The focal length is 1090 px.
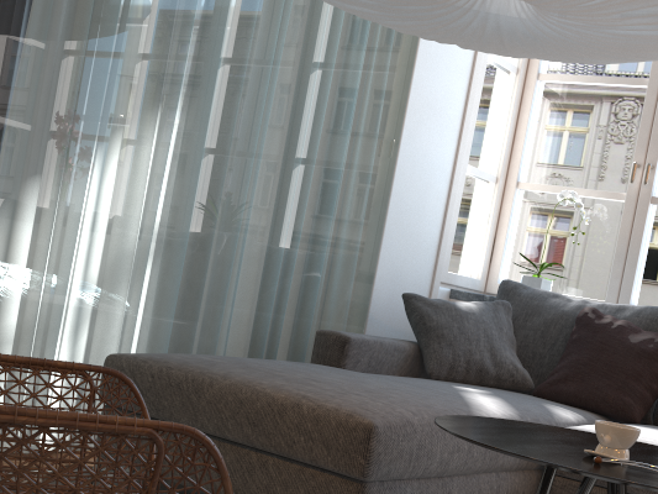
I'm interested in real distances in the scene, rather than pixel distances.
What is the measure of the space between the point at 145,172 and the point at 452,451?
4.36 feet

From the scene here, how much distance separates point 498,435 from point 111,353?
166 cm

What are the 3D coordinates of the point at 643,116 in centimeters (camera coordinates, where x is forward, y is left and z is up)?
(497, -144, 59)

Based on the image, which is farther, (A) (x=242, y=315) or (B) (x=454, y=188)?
(B) (x=454, y=188)

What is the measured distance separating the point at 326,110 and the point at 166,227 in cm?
90

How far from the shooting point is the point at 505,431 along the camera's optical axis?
7.41 feet

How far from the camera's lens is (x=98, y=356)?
3431 mm

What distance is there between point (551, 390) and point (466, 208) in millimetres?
60841

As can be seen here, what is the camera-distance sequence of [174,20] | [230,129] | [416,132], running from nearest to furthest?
1. [174,20]
2. [230,129]
3. [416,132]

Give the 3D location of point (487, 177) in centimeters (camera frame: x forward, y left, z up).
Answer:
(522, -75, 33)

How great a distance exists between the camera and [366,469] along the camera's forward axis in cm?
262

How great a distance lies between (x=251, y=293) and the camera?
3962 millimetres

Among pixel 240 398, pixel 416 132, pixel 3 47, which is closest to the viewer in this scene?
pixel 240 398

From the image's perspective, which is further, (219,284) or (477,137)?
(477,137)

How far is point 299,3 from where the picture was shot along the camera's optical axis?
13.1 ft

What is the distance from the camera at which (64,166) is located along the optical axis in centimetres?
326

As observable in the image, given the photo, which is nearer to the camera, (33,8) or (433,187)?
(33,8)

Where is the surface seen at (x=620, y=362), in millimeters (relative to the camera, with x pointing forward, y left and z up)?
(3981, -1085, -427)

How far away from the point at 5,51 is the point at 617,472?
2027 mm

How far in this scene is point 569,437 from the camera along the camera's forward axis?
2.38 metres

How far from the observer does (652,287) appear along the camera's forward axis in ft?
203

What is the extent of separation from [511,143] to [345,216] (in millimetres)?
1343

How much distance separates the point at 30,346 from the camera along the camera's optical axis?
3.23 meters
